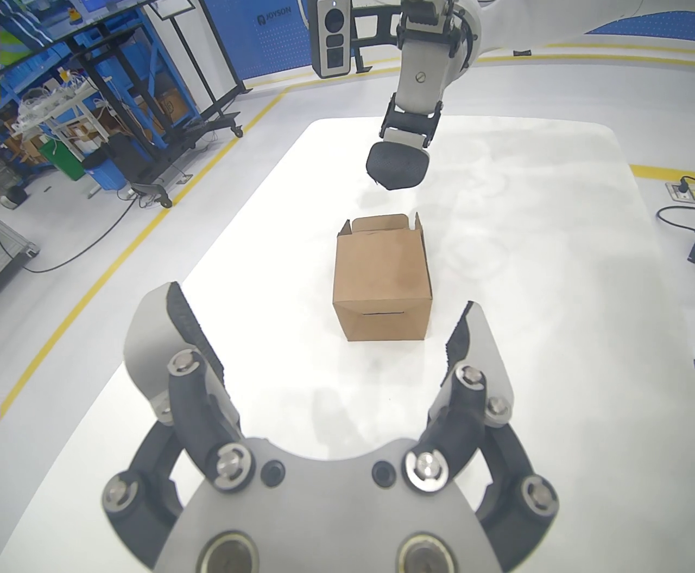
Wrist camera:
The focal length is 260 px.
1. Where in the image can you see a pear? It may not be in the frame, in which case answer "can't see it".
can't see it
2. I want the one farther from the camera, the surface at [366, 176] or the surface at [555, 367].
The surface at [366, 176].
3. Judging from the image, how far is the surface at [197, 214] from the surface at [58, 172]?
About 3792 mm.
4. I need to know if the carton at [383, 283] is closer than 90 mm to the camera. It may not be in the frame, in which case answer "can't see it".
No.
